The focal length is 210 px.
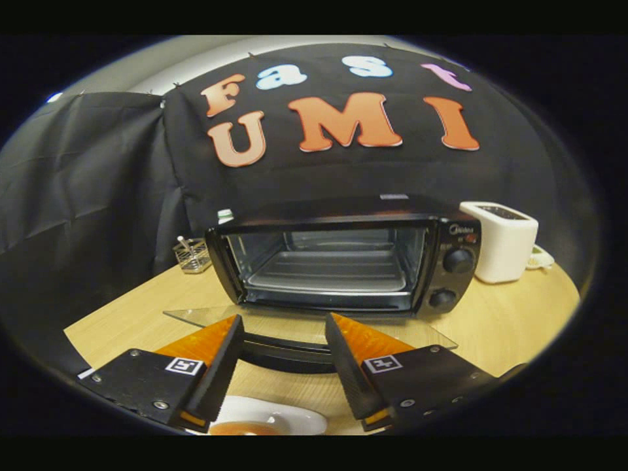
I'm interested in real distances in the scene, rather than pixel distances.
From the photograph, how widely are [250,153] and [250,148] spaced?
0.073ft

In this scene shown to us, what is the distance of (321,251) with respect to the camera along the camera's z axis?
456 mm

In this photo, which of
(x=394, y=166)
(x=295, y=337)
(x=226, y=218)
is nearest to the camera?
(x=295, y=337)

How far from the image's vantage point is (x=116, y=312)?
34.2cm

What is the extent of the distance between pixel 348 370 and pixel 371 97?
2.640 ft

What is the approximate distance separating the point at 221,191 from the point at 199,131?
36.3 centimetres

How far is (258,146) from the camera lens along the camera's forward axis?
752 mm

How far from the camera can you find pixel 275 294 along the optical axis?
0.321 metres

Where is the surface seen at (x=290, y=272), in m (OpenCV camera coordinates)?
(-0.040, 0.074, 0.368)

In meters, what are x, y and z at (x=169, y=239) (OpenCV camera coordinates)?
(-0.723, 0.018, 0.899)

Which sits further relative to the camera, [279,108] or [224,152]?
[224,152]

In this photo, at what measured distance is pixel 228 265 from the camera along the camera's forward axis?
31.8 centimetres

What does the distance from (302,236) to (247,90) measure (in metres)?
0.744

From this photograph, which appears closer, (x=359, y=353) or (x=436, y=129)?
(x=359, y=353)

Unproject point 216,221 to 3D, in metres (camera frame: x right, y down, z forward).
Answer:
(-0.468, -0.082, 0.954)

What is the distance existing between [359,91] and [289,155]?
15.20 inches

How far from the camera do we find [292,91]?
62.2 cm

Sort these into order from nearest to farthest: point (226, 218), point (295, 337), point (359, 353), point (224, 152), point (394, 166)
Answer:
point (359, 353) < point (295, 337) < point (226, 218) < point (394, 166) < point (224, 152)

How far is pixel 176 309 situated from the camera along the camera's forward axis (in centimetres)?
37.8

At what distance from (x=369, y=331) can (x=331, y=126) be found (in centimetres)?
73.3

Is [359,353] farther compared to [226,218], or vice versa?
[226,218]

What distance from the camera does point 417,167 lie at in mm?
627

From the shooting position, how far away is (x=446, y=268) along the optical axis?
21.0cm
